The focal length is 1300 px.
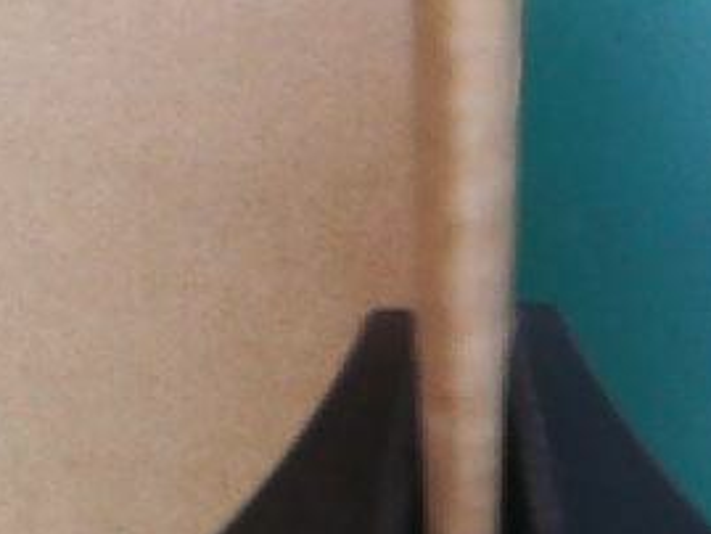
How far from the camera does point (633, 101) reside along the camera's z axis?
0.870 ft

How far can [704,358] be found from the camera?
0.877 ft

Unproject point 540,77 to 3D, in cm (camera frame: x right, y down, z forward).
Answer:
(3.9, -3.9, 27.1)

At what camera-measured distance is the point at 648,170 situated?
26.6cm

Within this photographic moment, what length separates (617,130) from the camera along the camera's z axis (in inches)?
10.51

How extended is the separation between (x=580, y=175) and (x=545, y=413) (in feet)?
0.582

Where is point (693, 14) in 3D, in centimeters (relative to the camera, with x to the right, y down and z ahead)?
(6.9, -5.1, 25.9)

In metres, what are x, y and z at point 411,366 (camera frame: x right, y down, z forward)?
(0.004, 0.008, 0.107)

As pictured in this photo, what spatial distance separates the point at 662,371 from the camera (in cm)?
27.0

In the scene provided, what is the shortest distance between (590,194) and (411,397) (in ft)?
0.578

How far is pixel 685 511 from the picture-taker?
88 mm

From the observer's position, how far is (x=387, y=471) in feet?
0.301

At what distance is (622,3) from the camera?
0.863 ft

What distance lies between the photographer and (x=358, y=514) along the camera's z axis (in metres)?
0.087
